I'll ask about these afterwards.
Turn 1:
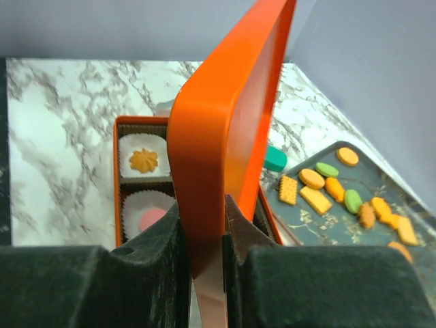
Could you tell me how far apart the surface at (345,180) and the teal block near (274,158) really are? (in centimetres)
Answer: 16.2 centimetres
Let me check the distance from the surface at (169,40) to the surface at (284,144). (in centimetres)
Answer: 36.5 centimetres
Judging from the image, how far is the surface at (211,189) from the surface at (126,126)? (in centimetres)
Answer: 35.5 centimetres
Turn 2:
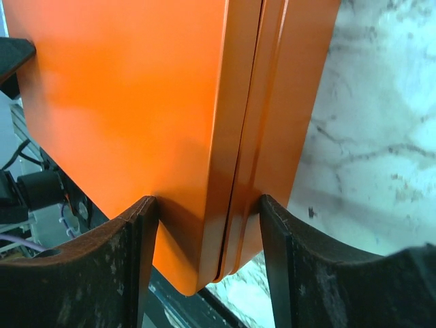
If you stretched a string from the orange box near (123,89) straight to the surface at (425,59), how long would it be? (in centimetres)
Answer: 14.5 centimetres
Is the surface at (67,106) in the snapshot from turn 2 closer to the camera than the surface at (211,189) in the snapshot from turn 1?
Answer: No
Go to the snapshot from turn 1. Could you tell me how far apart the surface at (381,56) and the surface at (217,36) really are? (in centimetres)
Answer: 39.1 centimetres
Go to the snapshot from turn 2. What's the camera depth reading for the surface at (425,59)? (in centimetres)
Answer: 11.5 centimetres
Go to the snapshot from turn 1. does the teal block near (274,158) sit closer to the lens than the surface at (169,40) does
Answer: Yes
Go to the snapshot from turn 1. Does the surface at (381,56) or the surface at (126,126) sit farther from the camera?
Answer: The surface at (381,56)
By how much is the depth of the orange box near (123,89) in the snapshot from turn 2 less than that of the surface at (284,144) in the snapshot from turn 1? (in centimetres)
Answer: 41.2 centimetres
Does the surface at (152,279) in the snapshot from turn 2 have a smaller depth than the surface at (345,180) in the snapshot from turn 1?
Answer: Yes
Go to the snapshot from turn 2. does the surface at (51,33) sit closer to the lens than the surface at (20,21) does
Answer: Yes
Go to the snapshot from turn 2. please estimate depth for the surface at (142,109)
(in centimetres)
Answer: 13.5 centimetres
